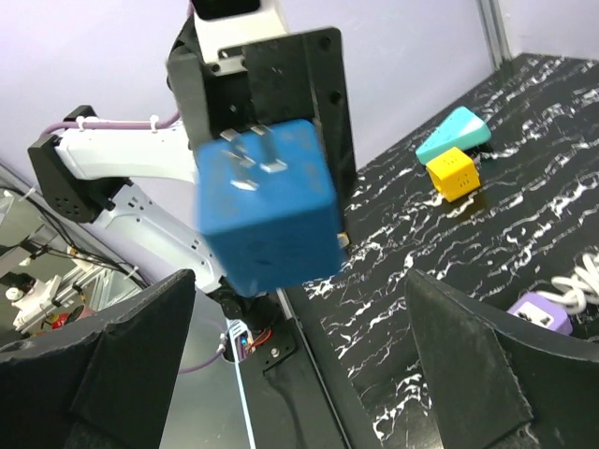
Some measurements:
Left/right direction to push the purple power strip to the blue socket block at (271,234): left.
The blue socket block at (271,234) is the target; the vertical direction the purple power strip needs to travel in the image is up.
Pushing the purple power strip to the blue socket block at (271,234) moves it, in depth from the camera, closer
